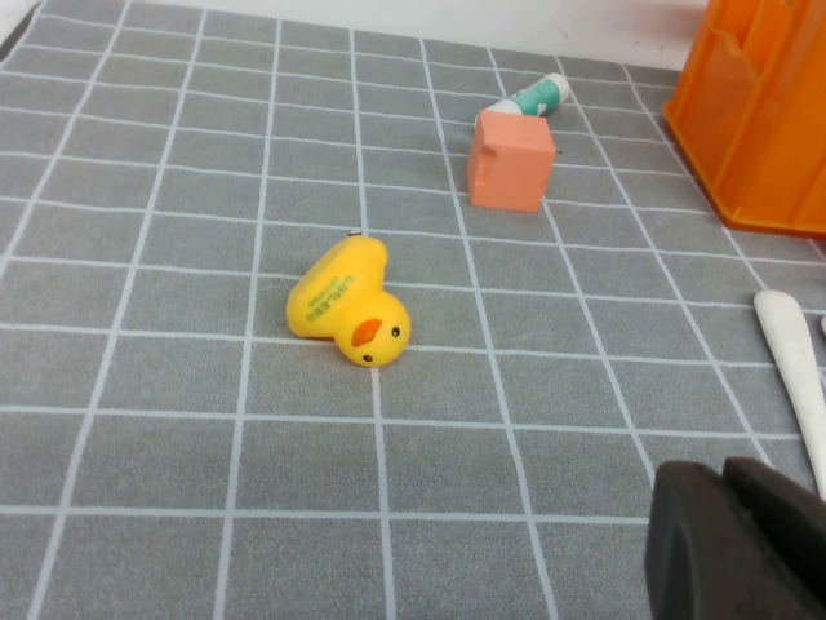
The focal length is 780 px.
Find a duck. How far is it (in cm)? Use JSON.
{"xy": [349, 308], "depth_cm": 27.4}
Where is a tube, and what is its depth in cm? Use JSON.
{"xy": [536, 96], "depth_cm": 46.7}
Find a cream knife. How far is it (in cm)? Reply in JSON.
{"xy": [791, 367], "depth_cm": 32.8}
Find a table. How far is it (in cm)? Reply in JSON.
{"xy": [156, 428], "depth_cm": 25.7}
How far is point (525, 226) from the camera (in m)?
0.39
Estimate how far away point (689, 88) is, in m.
0.47
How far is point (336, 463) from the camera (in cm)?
25.7
